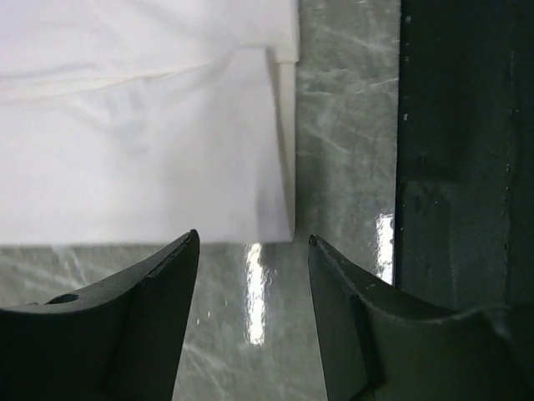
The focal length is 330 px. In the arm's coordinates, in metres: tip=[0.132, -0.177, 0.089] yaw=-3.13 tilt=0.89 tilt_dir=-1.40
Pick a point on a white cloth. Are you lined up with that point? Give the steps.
White cloth: pixel (143, 160)
Going straight down, the gripper lands at: (280, 226)
Offset right in the image ≈ -0.105 m
Offset up in the image ≈ 0.047 m
Image right, in the arm's axes = (cos(yaw), sin(yaw)) = (cos(-3.13), sin(-3.13)) = (-1.000, -0.012)
Image up, in the arm's axes = (-sin(yaw), cos(yaw)) = (0.012, -1.000)
Move = offset right × image right + offset up × image up = -0.105 × (-1.000, -0.012) + 0.047 × (0.012, -1.000) = (0.106, -0.046) m
Goal = tip + move = (0.132, -0.177) + (0.106, -0.046) = (0.238, -0.223) m
Distance to move = √(0.106² + (-0.046)²) = 0.116 m
Lined up (within 0.02 m)? 0.116 ≥ 0.02, so no
